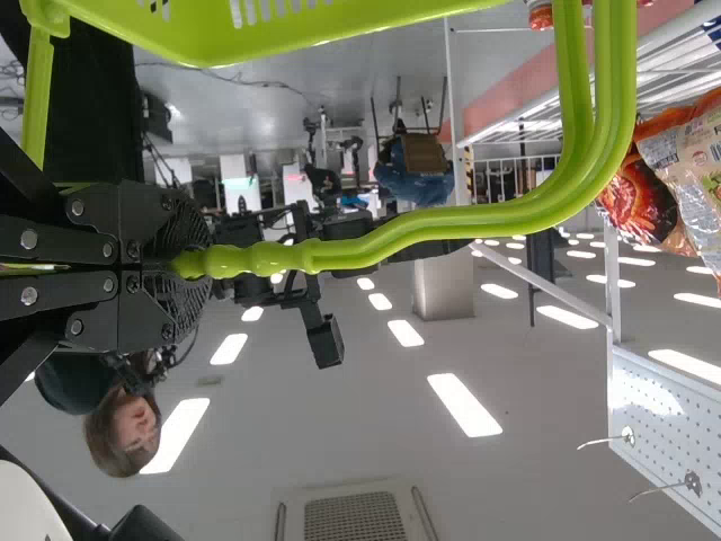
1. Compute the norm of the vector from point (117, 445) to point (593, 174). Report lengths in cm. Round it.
Approximately 138 cm
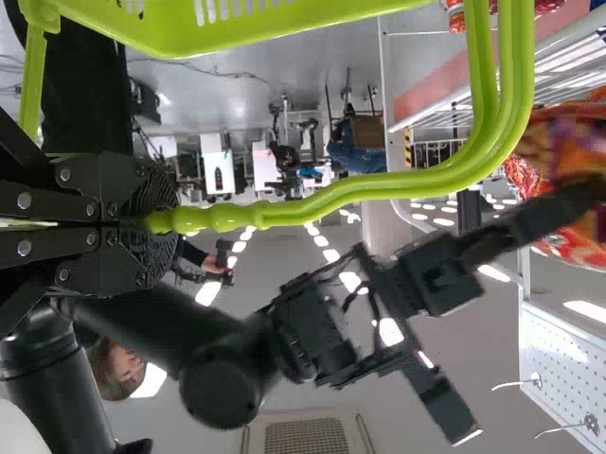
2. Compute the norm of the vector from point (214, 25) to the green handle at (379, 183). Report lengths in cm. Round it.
Approximately 23 cm
